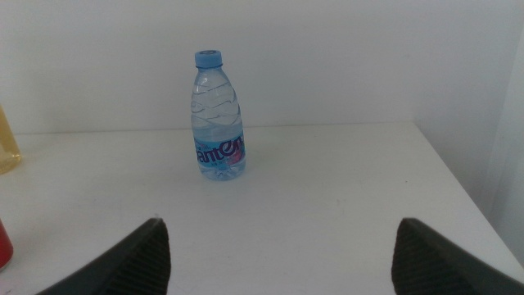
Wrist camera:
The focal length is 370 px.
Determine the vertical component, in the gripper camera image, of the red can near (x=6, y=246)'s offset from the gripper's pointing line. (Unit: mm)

down 146 millimetres

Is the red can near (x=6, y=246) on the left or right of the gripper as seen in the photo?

left

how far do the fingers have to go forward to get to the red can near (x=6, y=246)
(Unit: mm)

about 206 millimetres

